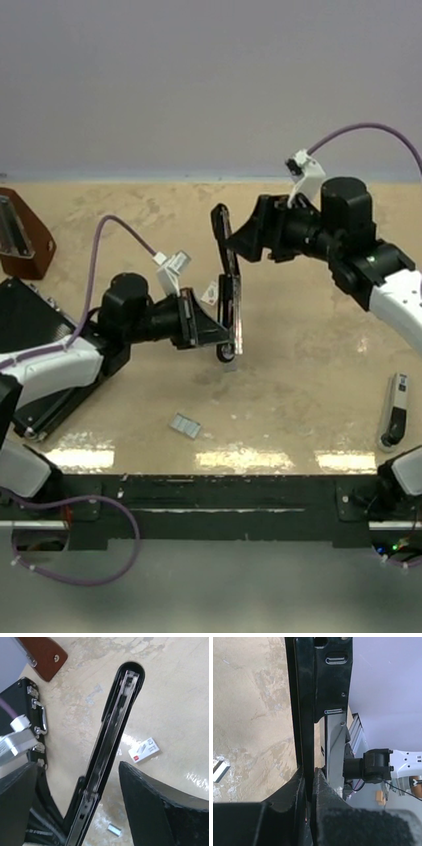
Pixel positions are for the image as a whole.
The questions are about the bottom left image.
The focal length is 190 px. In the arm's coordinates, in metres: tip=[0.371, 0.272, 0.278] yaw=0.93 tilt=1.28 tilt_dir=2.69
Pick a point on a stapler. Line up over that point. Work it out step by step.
Stapler: at (115, 725)
Going straight down, the gripper lands at: (105, 775)
Gap right in the picture ≈ 0.021 m
Gap up in the picture ≈ 0.046 m
Picture right, in the arm's axes = (cos(yaw), sin(yaw)) = (cos(0.93), sin(0.93)) = (0.598, 0.802)
Picture up, in the arm's axes = (-sin(yaw), cos(yaw)) = (-0.802, 0.598)
Move = gap right * picture right + gap up * picture up = 0.021 * (0.598, 0.802) + 0.046 * (-0.802, 0.598) = (-0.024, 0.044) m
Target = tip + move = (0.371, 0.272) + (-0.024, 0.044) = (0.347, 0.316) m
Distance to move = sqrt((-0.024)^2 + 0.044^2) = 0.050 m
Lined up before moving (within 0.02 m)? 0.050 >= 0.02, so no
